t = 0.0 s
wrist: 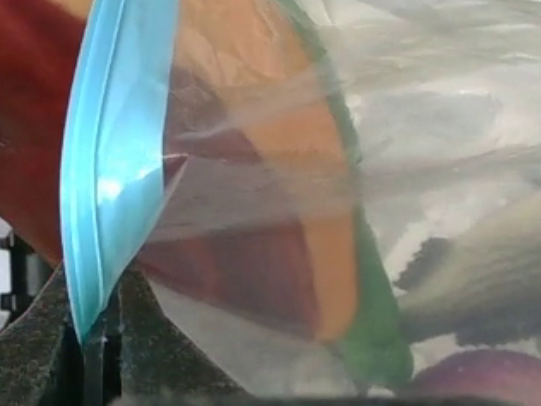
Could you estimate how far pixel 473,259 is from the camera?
The picture puts pixel 473,259 at a depth of 14.3 inches.
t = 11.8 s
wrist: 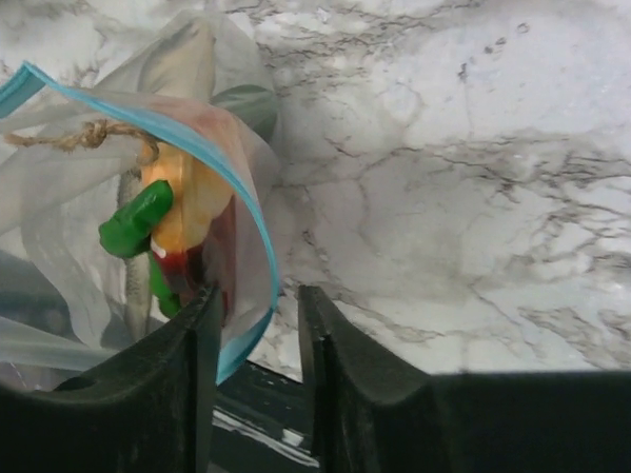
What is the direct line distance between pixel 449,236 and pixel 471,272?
The segment joining pixel 449,236 and pixel 471,272 has a length of 1.0 inches.
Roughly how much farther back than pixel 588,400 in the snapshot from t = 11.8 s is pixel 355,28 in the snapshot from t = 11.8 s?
Pixel 355,28 in the snapshot from t = 11.8 s sits deeper in the scene than pixel 588,400 in the snapshot from t = 11.8 s, by 10.2 inches.
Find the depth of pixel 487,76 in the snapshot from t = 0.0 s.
The distance between the camera and pixel 487,76 in the snapshot from t = 0.0 s comes out to 14.0 inches.
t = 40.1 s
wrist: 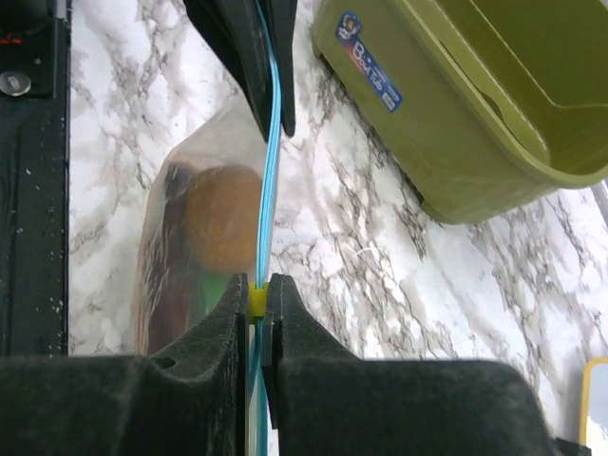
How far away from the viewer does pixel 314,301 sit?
The distance from the camera to pixel 314,301 is 16.9 inches.
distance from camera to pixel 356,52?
Pixel 356,52 has a depth from the camera of 18.3 inches.
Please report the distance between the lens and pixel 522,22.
From where the picture was taken, pixel 522,22 is about 21.9 inches away.
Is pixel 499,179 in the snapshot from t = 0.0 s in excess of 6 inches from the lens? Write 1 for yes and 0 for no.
1
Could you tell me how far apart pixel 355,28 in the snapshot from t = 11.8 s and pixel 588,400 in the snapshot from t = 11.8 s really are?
The distance of pixel 355,28 in the snapshot from t = 11.8 s from pixel 588,400 in the snapshot from t = 11.8 s is about 11.7 inches.
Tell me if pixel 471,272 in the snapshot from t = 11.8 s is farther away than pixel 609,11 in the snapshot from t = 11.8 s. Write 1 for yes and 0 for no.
1
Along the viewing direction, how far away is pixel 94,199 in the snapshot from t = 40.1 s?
In camera coordinates, pixel 94,199 in the snapshot from t = 40.1 s has a depth of 15.5 inches.
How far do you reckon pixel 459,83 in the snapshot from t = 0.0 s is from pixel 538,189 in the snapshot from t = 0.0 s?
Measured in 3D, the distance from pixel 459,83 in the snapshot from t = 0.0 s to pixel 538,189 in the snapshot from t = 0.0 s is 2.3 inches.
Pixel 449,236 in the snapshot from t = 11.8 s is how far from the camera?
Pixel 449,236 in the snapshot from t = 11.8 s appears at a camera distance of 11.7 inches.
